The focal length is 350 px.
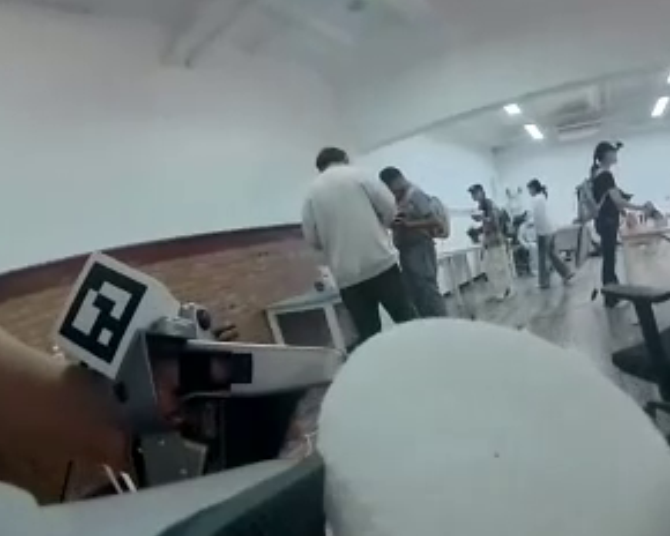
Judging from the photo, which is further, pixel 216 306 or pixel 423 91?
pixel 423 91

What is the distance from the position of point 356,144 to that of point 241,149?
4.481ft

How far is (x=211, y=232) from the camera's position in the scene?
2.888 metres

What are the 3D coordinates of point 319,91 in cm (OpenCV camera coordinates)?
(-26.8, -192.3, 388.7)

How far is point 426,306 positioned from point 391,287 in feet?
3.069

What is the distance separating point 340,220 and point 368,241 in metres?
0.212

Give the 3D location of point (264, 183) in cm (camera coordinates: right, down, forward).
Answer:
(-63.3, -72.8, 327.4)

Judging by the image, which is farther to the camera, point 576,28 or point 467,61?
point 467,61

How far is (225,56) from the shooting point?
309.8cm

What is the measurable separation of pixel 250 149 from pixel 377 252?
169.8 centimetres

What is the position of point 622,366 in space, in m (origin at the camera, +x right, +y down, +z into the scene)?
(0.936, 0.337, 0.860)

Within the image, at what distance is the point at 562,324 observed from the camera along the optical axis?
2544 millimetres

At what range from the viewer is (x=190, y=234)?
2.774 m

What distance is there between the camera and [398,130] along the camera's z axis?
360.7 centimetres

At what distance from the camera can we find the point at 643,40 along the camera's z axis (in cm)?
189.8

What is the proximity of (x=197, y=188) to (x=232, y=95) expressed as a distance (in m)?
0.920

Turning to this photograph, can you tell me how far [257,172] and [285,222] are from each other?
501 millimetres

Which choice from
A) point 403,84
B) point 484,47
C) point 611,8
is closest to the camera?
point 611,8

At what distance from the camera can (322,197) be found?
2.266 m

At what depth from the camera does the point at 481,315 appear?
12.155 feet

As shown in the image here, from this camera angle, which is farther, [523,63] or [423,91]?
[423,91]

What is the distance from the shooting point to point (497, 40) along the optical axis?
9.128ft

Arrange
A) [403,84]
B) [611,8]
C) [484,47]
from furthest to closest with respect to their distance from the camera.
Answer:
[403,84]
[484,47]
[611,8]
